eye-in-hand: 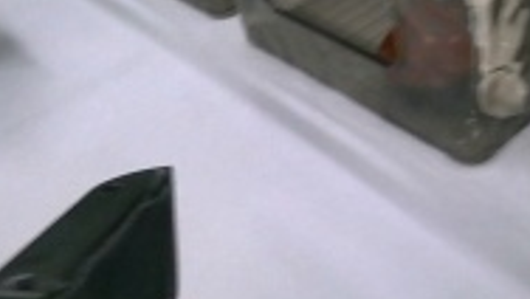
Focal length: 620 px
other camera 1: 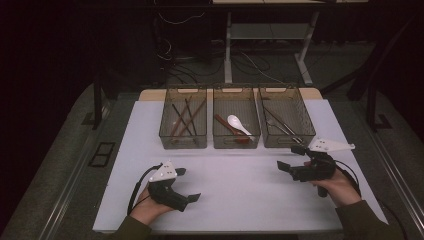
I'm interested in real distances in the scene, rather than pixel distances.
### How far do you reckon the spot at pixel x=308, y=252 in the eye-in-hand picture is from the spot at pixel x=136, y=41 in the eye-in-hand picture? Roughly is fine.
0.18 m

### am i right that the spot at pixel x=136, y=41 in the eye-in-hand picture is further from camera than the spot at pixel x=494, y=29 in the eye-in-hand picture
yes

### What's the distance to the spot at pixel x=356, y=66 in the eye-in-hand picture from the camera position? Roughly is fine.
0.25 m

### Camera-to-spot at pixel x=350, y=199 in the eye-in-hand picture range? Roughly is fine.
0.23 m

